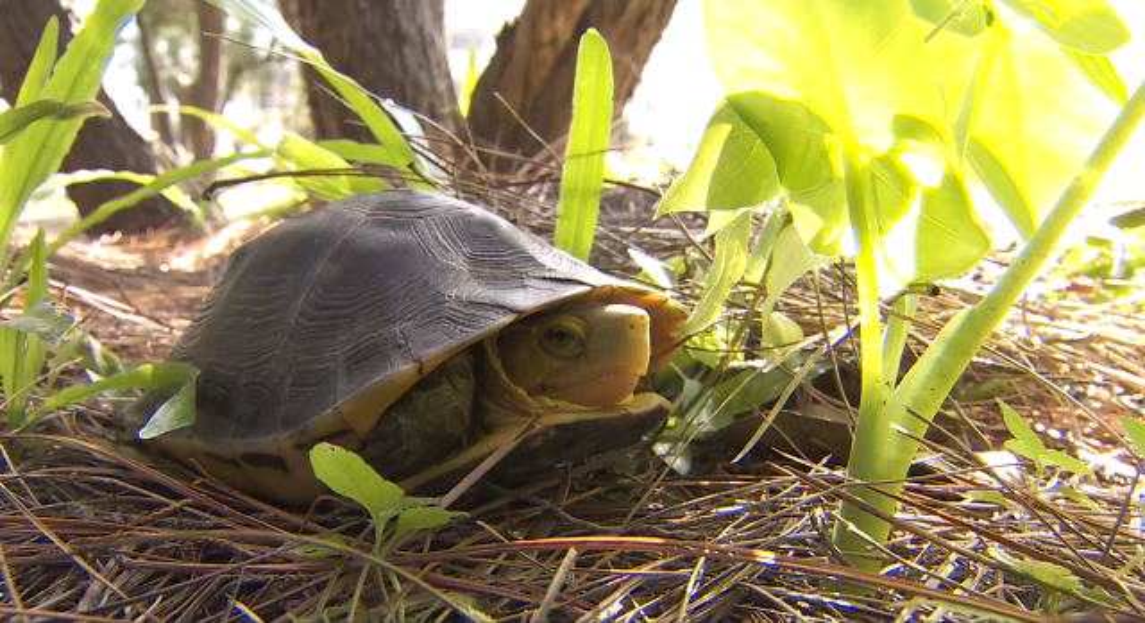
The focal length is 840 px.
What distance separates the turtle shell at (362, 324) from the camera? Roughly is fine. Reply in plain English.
The photo places the turtle shell at (362, 324) at a depth of 213 millimeters.
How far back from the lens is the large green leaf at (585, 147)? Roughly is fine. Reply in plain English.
The camera is separated from the large green leaf at (585, 147) by 262 millimeters.
